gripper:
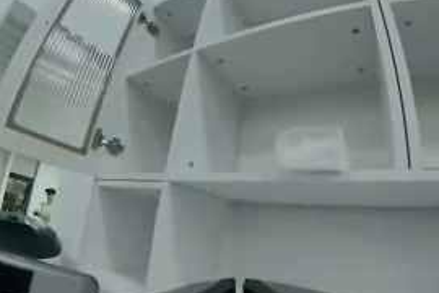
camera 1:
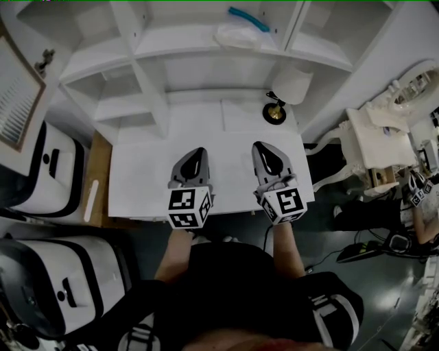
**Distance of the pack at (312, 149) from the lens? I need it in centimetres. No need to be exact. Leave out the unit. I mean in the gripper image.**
33

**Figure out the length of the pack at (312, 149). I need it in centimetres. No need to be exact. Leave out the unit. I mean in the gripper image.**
10

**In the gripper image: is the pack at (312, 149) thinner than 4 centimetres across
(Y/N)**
N

